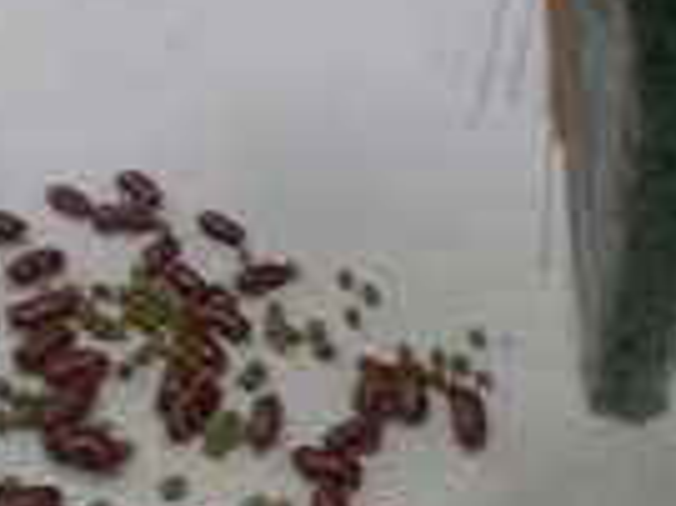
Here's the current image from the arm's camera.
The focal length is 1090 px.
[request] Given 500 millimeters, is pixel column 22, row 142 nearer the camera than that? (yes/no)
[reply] yes
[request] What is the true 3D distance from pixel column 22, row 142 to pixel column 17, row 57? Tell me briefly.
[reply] The distance is about 50 millimeters.
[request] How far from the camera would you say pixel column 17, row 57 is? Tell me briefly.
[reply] About 360 millimeters from the camera.
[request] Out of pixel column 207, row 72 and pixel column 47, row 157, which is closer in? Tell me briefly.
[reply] Looks like pixel column 47, row 157.
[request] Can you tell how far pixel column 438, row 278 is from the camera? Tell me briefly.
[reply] The depth is 307 millimeters.
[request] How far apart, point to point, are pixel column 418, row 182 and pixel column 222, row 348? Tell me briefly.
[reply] Best guess: 103 millimeters.
